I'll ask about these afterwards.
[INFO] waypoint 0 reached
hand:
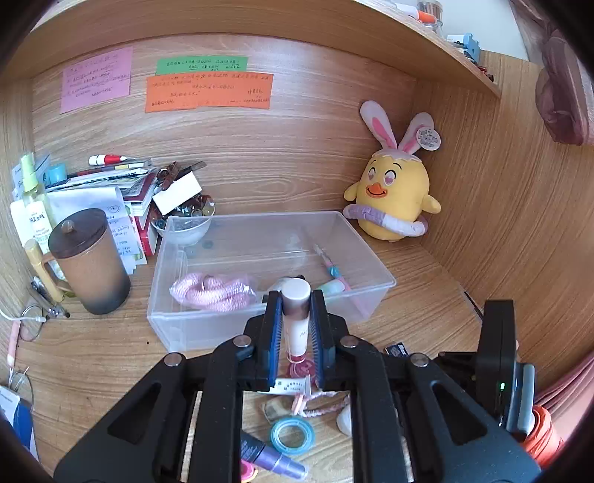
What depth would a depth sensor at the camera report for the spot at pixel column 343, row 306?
23.4 cm
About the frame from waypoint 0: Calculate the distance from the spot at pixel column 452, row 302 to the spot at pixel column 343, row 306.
23.9 cm
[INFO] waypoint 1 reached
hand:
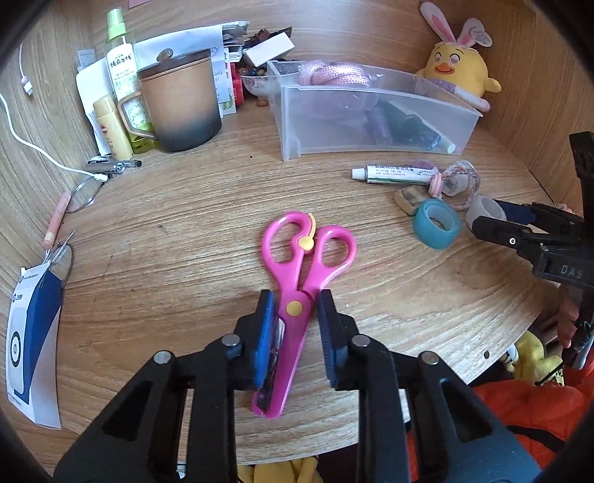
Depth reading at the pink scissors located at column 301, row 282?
13.6 cm
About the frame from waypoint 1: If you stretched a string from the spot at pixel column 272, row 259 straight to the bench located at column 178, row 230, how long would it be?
8.2 cm
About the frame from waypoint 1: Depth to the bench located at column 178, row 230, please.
16.2 cm
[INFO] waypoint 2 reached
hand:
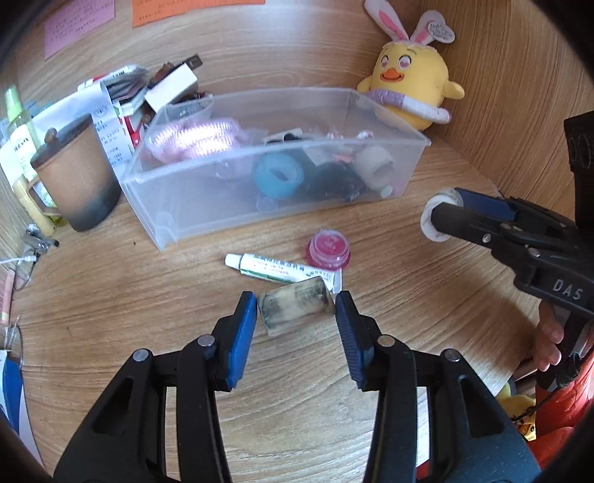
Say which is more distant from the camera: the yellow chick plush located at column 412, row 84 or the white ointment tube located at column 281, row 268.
The yellow chick plush
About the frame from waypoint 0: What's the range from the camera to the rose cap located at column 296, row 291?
11.7 cm
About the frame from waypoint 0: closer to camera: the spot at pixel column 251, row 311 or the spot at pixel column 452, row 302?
The spot at pixel column 251, row 311
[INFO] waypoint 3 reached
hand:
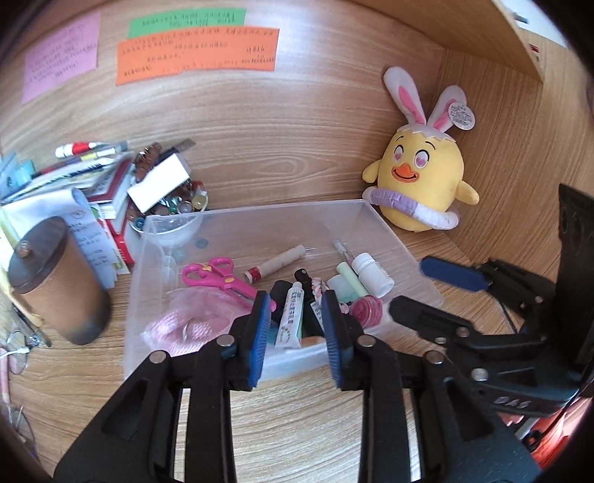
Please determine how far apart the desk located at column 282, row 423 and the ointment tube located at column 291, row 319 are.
9.7 cm
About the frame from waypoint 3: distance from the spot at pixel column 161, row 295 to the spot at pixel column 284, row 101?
28.6 cm
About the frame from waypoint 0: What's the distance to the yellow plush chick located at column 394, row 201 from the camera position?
36.8 cm
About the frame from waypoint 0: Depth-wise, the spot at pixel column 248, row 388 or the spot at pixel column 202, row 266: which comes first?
The spot at pixel column 248, row 388
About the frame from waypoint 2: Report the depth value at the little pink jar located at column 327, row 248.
16.7 cm
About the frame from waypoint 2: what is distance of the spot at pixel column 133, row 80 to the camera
18.3 cm
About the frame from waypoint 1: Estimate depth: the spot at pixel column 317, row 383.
10.1 cm
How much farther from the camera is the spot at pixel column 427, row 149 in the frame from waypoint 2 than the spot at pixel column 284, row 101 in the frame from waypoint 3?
4.2 cm
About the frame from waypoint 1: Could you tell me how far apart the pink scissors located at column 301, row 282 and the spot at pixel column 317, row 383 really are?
6.0 cm
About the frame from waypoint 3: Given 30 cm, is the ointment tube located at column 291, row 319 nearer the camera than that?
Yep
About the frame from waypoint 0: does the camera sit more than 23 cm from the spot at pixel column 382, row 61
Yep
